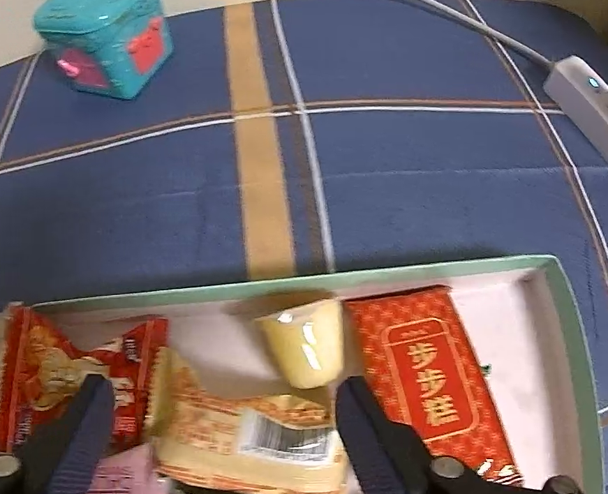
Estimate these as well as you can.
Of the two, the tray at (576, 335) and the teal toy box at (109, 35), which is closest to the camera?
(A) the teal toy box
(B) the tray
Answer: B
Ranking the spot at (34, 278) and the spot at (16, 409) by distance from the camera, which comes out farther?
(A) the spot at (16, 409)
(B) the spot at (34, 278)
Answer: B
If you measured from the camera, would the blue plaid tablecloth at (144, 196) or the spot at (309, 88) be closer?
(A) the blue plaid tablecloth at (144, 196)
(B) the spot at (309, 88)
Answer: A
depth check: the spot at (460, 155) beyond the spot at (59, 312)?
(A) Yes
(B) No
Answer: A
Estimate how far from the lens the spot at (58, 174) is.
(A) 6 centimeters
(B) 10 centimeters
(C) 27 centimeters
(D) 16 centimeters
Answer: C
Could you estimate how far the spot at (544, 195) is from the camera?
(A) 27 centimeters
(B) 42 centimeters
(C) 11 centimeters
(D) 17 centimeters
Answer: A
